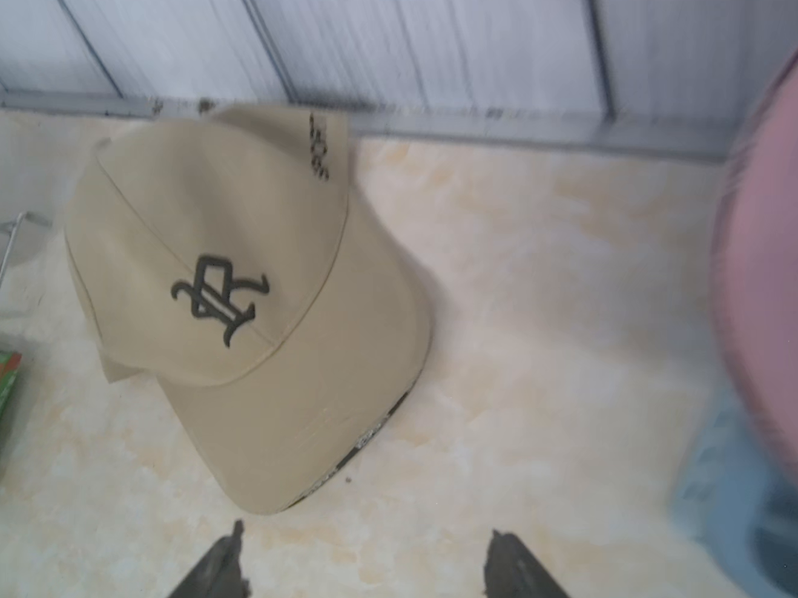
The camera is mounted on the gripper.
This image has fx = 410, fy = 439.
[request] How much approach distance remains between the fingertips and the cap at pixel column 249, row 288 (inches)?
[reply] approx. 5.5 in
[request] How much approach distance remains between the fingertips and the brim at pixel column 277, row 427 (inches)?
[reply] approx. 4.5 in
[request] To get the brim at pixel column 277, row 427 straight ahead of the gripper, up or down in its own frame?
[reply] down
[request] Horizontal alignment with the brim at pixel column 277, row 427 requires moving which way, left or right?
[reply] left
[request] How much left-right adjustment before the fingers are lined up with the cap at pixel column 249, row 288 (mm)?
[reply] left: 67 mm
